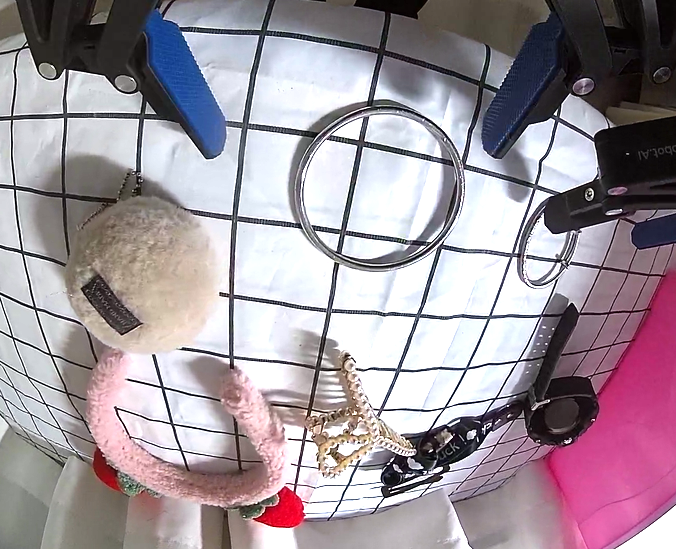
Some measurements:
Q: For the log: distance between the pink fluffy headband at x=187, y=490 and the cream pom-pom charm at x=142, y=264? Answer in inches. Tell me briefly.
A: Approximately 8.6 inches.
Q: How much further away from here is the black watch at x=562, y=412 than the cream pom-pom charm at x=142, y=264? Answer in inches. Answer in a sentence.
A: The black watch at x=562, y=412 is farther by 4.6 inches.
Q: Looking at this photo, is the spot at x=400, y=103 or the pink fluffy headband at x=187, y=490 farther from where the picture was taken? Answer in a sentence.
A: The pink fluffy headband at x=187, y=490 is the farther one.
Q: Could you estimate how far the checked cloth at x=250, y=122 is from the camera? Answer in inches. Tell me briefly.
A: Maybe 4.4 inches.
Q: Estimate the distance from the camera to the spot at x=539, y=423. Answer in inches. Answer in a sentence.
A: The depth is 8.6 inches.
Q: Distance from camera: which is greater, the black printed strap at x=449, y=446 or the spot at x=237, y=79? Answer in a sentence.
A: The black printed strap at x=449, y=446 is further away.
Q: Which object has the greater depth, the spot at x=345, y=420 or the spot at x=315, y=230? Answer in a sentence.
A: The spot at x=345, y=420 is further away.
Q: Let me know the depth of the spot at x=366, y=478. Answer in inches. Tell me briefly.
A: Around 9.8 inches.
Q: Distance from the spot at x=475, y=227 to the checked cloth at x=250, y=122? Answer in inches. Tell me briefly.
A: approx 4.4 inches
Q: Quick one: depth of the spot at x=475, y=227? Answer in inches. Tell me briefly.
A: About 5.7 inches.
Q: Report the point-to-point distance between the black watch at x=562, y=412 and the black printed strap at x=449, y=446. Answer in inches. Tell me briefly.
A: ~4.2 inches
